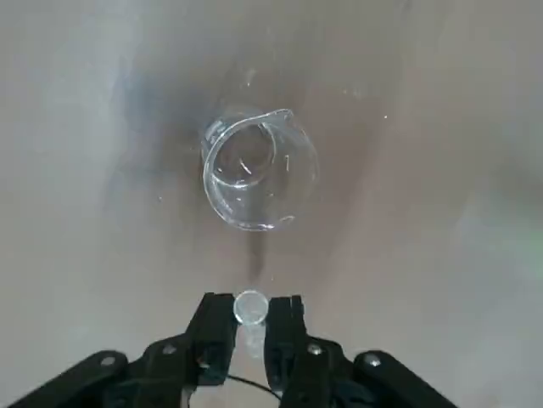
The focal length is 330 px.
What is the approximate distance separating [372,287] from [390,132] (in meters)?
0.189

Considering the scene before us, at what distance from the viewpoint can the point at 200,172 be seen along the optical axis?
0.300 m

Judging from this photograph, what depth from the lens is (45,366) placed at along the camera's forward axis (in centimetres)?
32.3

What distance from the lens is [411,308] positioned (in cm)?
43.7

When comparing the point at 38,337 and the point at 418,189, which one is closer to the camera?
the point at 38,337

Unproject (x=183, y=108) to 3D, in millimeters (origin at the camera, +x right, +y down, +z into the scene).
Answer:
(-77, -84, 278)

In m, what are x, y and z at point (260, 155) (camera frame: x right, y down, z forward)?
(-0.012, -0.049, 0.309)

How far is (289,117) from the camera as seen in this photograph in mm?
305

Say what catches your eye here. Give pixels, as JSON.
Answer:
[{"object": "glass beaker", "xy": [258, 179]}, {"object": "test tube", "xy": [250, 307]}]

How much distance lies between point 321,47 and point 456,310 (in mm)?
401

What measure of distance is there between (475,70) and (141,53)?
32.8 centimetres

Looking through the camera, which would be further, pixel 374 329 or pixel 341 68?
pixel 374 329

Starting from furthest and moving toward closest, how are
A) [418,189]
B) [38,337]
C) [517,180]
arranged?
[517,180] > [418,189] > [38,337]

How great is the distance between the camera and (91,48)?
24.6 cm

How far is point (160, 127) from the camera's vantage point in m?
0.278

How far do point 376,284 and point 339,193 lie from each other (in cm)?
13.6

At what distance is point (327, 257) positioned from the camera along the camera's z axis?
371 mm

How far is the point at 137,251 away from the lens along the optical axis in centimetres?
30.9
